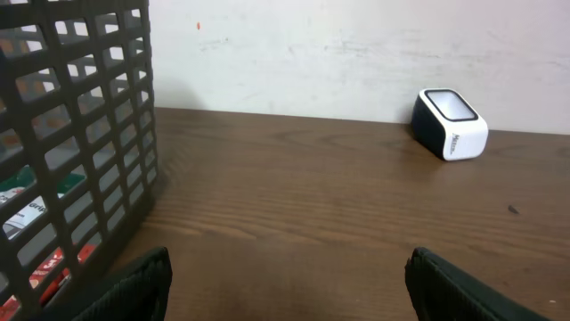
The camera sees the basket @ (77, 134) at a depth of 21 centimetres.
Aligning the TCP with the basket requires a shift to the left.
